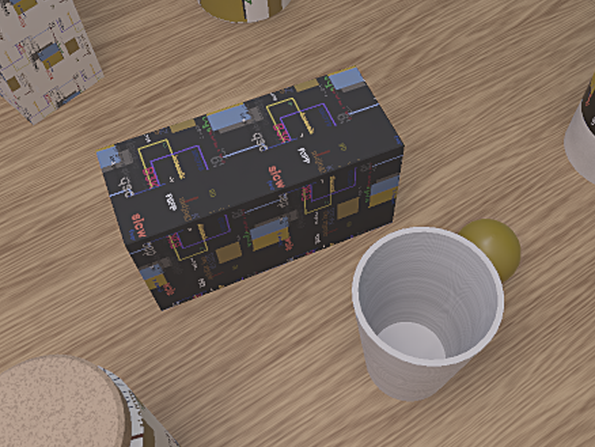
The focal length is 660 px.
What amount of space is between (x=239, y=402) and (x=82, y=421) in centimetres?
15.1

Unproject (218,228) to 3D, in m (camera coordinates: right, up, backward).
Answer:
(-0.044, -0.003, -0.373)

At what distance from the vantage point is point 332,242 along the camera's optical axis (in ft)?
1.449

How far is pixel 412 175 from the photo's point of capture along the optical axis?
472 millimetres

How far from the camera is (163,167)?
375mm

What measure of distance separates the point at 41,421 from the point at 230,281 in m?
0.186

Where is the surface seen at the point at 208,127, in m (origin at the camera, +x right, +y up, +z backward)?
(-0.052, 0.056, -0.388)

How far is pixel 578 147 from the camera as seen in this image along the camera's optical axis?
0.457 m

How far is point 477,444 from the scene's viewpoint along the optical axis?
37.7 centimetres

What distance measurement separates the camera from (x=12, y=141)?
19.80 inches

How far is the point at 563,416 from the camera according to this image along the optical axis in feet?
1.256

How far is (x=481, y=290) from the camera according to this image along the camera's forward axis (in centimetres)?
33.7

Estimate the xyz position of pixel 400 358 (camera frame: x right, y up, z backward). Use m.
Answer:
(0.047, -0.062, -0.304)

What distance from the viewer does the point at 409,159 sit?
1.574 ft
